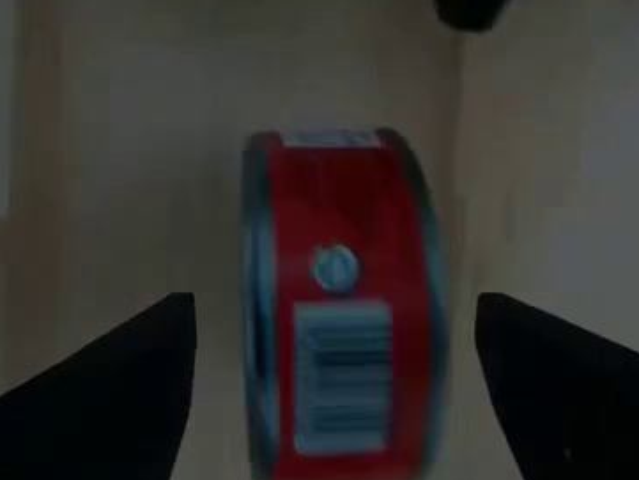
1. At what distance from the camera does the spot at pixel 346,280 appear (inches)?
roughly 4.1 in
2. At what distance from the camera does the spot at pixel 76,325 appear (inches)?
roughly 6.7 in
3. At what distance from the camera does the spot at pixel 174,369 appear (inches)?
roughly 3.5 in
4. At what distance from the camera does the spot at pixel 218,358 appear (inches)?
roughly 7.1 in
